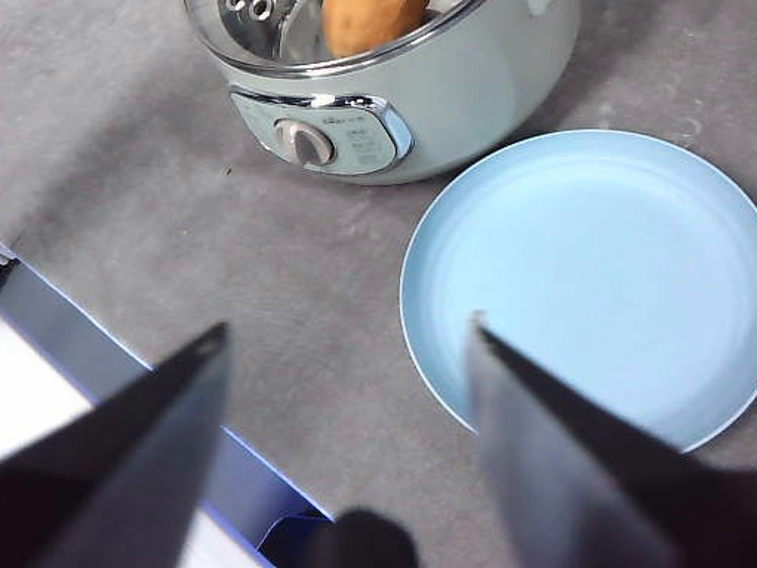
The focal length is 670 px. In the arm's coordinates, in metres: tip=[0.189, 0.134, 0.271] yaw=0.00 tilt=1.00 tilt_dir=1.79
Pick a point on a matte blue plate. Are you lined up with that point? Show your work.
Matte blue plate: at (605, 278)
Where the gripper would land if lowered straight down: (507, 540)
Offset right in the image: about 0.072 m
Offset up in the image: about 0.131 m
Image right, in the arm's axes = (cos(yaw), sin(yaw)) = (cos(0.00), sin(0.00)) = (1.000, 0.000)
Image up, in the arm's axes = (-sin(yaw), cos(yaw)) = (0.000, 1.000)
Move = offset right * image right + offset up * image up = 0.072 * (1.000, 0.000) + 0.131 * (0.000, 1.000) = (0.072, 0.131) m
Target = tip + move = (0.189, 0.134) + (0.072, 0.131) = (0.261, 0.265) m
Length of the move = sqrt(0.072^2 + 0.131^2) = 0.149 m
Lined up (within 0.02 m)? 0.149 >= 0.02, so no
